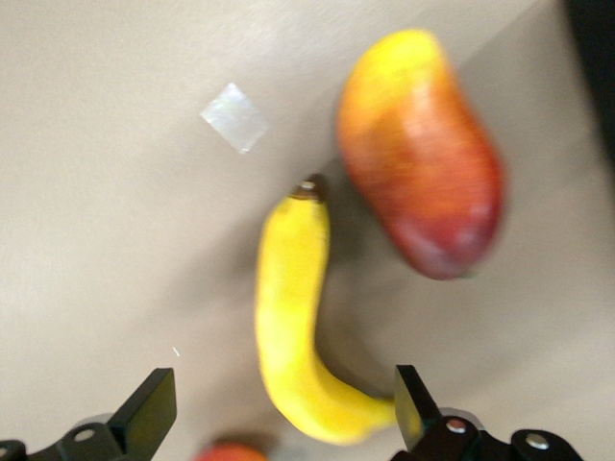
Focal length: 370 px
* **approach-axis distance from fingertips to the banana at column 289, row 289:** 33mm.
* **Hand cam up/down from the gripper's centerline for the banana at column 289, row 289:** Up.
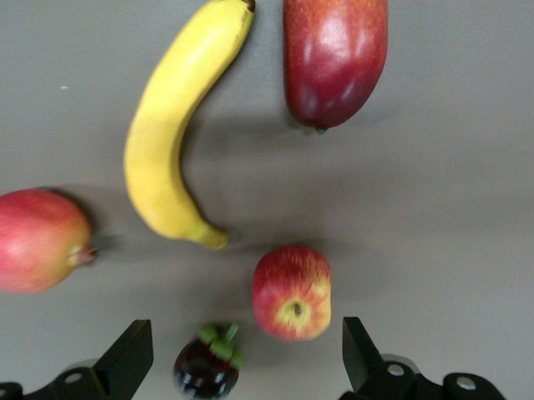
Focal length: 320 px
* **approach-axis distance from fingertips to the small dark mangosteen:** 120mm.
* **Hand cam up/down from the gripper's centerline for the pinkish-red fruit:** Up.
